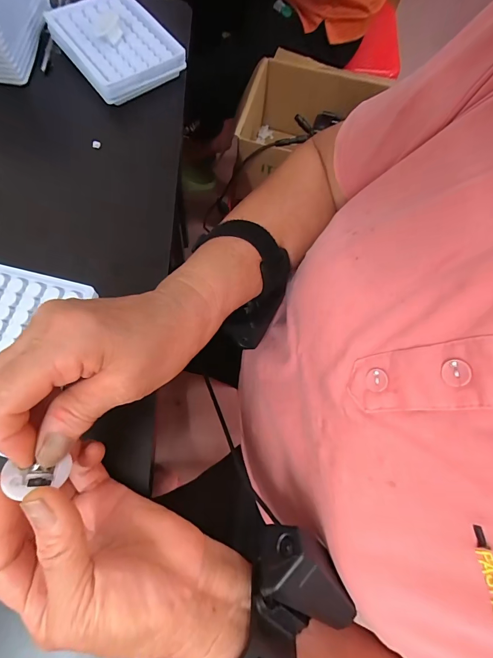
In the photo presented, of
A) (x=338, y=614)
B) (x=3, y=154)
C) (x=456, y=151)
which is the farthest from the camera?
(x=3, y=154)

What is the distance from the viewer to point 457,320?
17.3 centimetres

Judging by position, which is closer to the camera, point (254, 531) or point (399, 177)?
point (399, 177)

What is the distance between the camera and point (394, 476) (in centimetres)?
18.5

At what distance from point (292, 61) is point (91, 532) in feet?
2.487

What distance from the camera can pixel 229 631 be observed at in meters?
0.187

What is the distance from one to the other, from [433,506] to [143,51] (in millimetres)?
449

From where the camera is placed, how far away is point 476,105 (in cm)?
17.5

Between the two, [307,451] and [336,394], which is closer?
[336,394]

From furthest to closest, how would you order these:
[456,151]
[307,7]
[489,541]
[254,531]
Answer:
[307,7] > [254,531] > [456,151] > [489,541]

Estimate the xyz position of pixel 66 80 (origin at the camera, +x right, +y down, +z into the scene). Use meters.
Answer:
(-0.191, -0.262, 0.338)

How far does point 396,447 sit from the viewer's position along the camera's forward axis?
0.186 m

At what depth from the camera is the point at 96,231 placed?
0.298 m

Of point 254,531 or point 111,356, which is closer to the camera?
point 111,356

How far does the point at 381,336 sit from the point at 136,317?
0.137 metres

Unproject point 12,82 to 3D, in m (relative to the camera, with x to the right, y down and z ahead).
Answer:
(-0.249, -0.261, 0.336)

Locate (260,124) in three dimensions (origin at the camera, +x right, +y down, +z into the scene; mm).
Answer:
(31, -479, 777)

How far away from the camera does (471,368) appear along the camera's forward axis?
0.165 meters

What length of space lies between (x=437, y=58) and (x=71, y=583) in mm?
346

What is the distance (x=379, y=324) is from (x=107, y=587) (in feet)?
0.642

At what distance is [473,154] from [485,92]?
0.035m

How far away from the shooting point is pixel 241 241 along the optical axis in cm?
24.9

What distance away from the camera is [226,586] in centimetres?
19.9
